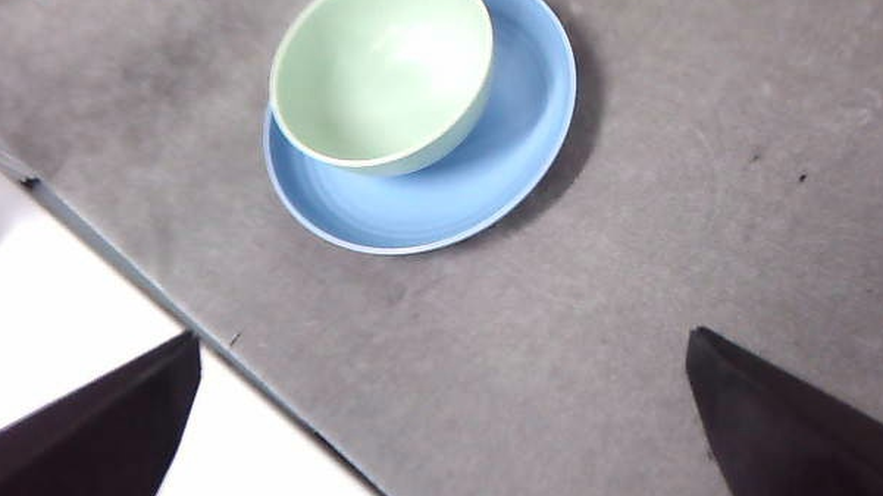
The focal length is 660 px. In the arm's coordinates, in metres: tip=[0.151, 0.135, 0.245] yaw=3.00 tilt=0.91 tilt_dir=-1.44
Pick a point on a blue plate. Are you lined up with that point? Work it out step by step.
Blue plate: at (426, 209)
Where the gripper would land if lowered vertically: (602, 473)
Gap right in the picture ~ -0.083 m
Gap up in the picture ~ 0.144 m
Picture right, in the arm's axes = (cos(yaw), sin(yaw)) = (cos(3.00), sin(3.00)) = (-0.990, 0.141)
Picture up, in the arm's axes = (-sin(yaw), cos(yaw)) = (-0.141, -0.990)
Move = gap right * picture right + gap up * picture up = -0.083 * (-0.990, 0.141) + 0.144 * (-0.141, -0.990) = (0.062, -0.154) m
Goal = tip + move = (0.151, 0.135) + (0.062, -0.154) = (0.213, -0.019) m
Length of the move = sqrt(0.062**2 + (-0.154)**2) = 0.166 m
Lined up (within 0.02 m)? 0.166 >= 0.02, so no
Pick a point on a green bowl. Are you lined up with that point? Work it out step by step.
Green bowl: at (381, 68)
Where the gripper would land if lowered vertically: (602, 473)
Gap right in the picture ~ -0.109 m
Gap up in the picture ~ 0.242 m
Picture right, in the arm's axes = (cos(yaw), sin(yaw)) = (cos(3.00), sin(3.00)) = (-0.990, 0.141)
Picture up, in the arm's axes = (-sin(yaw), cos(yaw)) = (-0.141, -0.990)
Move = gap right * picture right + gap up * picture up = -0.109 * (-0.990, 0.141) + 0.242 * (-0.141, -0.990) = (0.074, -0.255) m
Goal = tip + move = (0.151, 0.135) + (0.074, -0.255) = (0.225, -0.120) m
Length of the move = sqrt(0.074**2 + (-0.255)**2) = 0.266 m
Lined up (within 0.02 m)? 0.266 >= 0.02, so no
